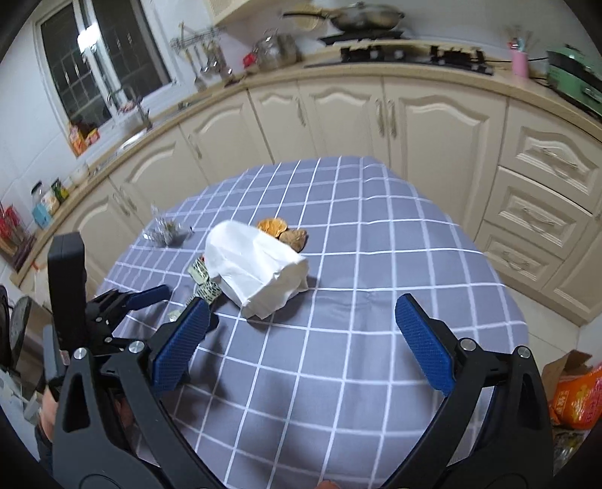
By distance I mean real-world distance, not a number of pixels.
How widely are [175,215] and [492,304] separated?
0.447 m

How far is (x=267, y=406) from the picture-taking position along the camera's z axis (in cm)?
13.5

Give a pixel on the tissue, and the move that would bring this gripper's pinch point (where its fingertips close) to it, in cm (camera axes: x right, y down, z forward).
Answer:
[256, 267], offset (-3.7, -1.0, 4.6)

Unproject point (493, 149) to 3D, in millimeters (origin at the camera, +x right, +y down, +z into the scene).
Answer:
(562, -244, 480)

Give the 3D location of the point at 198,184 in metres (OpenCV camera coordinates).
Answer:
(-0.562, -0.257, 1.145)

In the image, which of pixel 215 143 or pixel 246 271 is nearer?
pixel 246 271

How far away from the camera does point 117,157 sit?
78.0 cm

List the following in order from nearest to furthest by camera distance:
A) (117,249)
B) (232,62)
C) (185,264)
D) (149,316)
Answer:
(149,316) < (185,264) < (117,249) < (232,62)

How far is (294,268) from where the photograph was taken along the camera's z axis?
0.588ft

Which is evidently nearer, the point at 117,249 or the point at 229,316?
the point at 229,316

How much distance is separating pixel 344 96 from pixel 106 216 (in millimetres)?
1188

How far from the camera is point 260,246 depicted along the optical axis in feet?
0.629

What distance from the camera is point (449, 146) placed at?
59.9 centimetres

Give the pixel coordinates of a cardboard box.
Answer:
(575, 394)

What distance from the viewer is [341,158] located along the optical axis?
34.3 centimetres

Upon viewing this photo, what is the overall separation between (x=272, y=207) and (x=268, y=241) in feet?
0.349

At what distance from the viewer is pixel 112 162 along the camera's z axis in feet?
2.520

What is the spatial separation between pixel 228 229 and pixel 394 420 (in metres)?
0.199

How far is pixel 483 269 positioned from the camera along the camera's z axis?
0.160 meters
